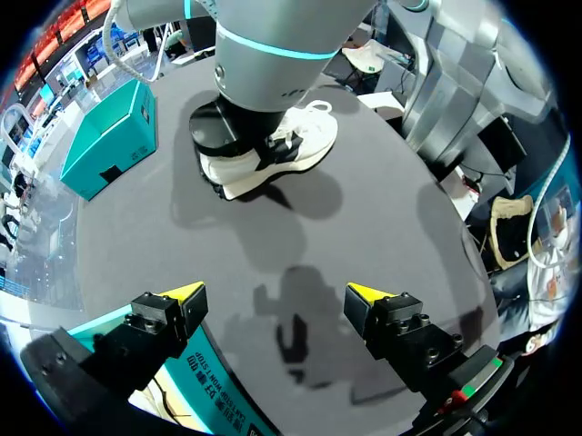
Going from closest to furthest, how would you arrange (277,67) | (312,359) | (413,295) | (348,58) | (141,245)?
(277,67) → (312,359) → (413,295) → (141,245) → (348,58)

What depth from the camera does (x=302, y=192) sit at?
360 millimetres

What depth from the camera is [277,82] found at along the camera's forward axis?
117 mm

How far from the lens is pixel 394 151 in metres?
0.406

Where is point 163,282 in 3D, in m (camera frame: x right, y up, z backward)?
(-0.226, -0.122, -0.292)

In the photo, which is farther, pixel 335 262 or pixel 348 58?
pixel 348 58

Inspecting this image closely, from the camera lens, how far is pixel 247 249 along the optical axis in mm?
319

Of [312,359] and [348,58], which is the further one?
[348,58]

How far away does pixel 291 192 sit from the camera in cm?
36.0

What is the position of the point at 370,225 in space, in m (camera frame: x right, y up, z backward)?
(0.160, -0.017, -0.334)

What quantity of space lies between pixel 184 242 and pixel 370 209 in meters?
0.359

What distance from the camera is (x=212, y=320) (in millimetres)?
271

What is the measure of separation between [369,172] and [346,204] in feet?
0.342

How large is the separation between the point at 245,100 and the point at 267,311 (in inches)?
11.26

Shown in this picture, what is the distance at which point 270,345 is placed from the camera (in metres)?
0.257

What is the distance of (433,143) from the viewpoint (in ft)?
1.873

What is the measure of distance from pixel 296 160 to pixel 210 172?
156 mm
